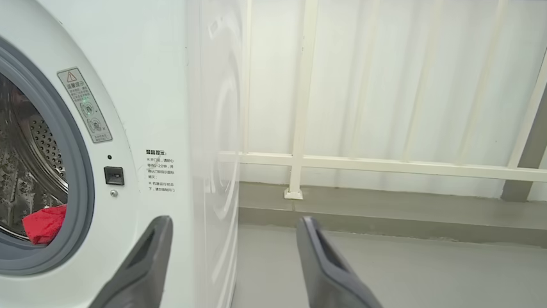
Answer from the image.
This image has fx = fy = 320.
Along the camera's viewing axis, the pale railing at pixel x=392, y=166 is 1.19 m out.
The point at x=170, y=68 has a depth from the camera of 0.28 m.
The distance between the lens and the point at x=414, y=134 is 1.19 m.
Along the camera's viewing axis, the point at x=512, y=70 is 1.15 m out.
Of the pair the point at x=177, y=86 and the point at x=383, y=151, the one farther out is the point at x=383, y=151.
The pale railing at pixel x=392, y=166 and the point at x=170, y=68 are 1.04 m apart.
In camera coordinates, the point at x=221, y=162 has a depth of 0.49 m.
